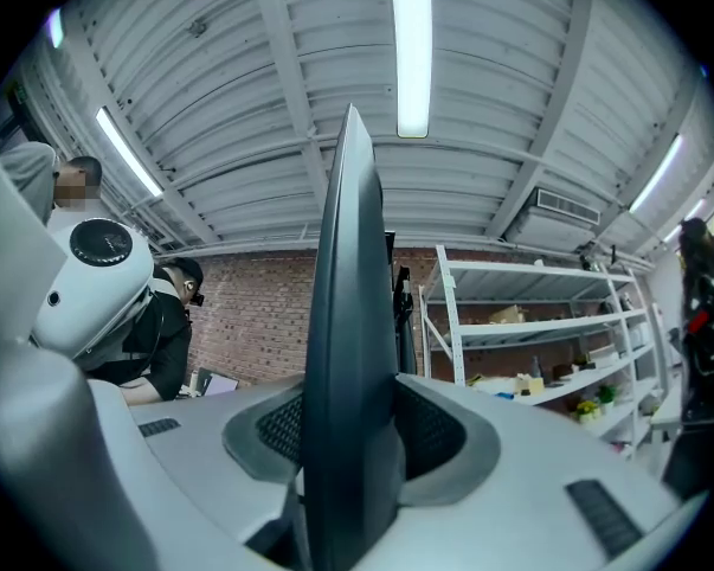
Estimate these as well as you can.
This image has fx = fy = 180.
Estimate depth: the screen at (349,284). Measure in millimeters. 93
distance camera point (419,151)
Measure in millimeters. 1308
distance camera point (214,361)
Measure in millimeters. 1503
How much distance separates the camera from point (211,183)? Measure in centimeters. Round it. 161
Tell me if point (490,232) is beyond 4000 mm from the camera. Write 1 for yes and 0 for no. 0
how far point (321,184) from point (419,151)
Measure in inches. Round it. 37
